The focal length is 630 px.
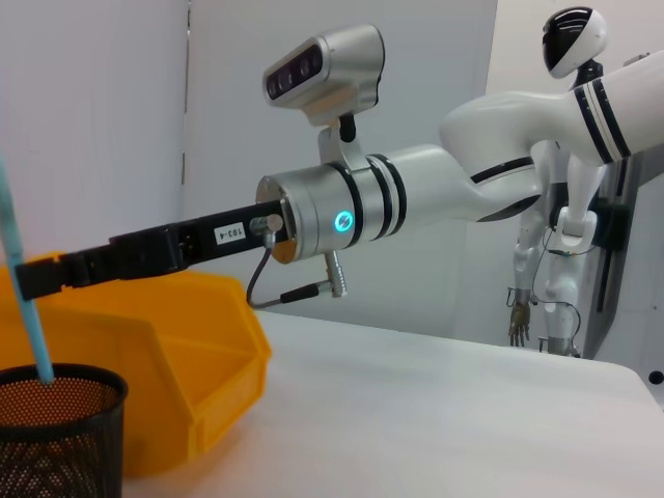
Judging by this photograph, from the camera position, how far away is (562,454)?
0.535 meters

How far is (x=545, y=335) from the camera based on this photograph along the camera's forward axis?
187.3 centimetres

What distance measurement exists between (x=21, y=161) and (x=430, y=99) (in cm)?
49.8

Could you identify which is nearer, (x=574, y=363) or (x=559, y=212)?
(x=574, y=363)

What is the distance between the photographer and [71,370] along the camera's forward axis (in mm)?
372

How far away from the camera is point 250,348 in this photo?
0.535 meters

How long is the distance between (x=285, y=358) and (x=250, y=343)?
0.563 ft

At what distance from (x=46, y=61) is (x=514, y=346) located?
214.0 centimetres

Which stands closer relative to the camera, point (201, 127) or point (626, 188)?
point (201, 127)

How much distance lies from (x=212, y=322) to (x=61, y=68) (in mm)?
285

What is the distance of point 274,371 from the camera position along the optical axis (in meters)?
0.660

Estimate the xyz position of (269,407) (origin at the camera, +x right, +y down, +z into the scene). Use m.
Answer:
(-0.051, 0.142, 0.576)

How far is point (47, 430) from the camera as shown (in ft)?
0.984

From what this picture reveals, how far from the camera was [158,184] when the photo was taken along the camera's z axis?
0.846m

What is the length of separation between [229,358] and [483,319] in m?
2.111

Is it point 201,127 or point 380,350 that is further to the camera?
point 201,127

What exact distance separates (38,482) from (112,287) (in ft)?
0.893

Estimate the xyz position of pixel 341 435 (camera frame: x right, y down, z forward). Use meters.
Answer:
(0.014, 0.155, 0.535)

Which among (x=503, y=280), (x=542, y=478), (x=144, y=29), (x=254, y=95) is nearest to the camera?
(x=542, y=478)

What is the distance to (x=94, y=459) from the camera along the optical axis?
32.5 cm

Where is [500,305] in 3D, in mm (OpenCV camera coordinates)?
(688, 212, 2489)

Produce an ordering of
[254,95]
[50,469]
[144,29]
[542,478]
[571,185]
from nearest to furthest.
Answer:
1. [50,469]
2. [542,478]
3. [144,29]
4. [254,95]
5. [571,185]

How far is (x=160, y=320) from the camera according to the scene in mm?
556
